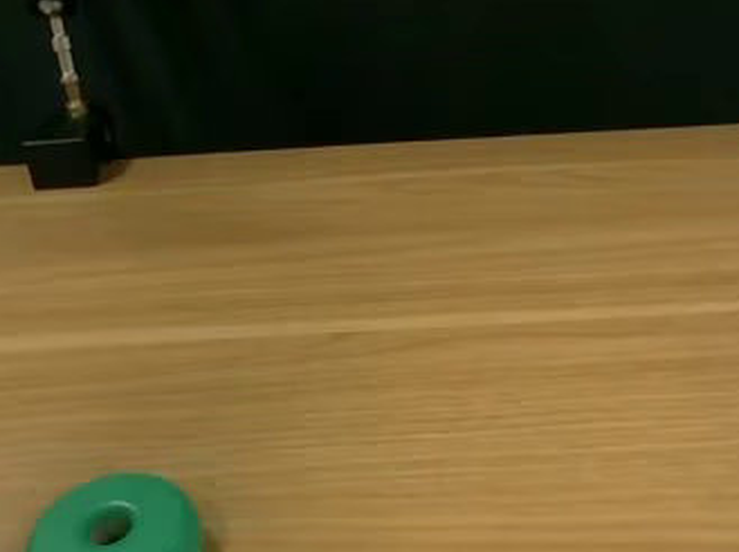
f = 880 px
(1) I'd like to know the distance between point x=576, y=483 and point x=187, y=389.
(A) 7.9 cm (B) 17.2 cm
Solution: (B) 17.2 cm
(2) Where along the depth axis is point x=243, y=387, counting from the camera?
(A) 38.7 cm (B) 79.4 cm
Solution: (A) 38.7 cm
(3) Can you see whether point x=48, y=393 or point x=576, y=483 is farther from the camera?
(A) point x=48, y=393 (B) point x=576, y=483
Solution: (A) point x=48, y=393
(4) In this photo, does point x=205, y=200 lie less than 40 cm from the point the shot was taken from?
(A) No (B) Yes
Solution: (A) No
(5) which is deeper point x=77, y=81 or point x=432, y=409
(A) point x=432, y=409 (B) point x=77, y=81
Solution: (B) point x=77, y=81
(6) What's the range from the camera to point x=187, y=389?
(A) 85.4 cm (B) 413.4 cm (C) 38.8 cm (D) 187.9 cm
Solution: (C) 38.8 cm
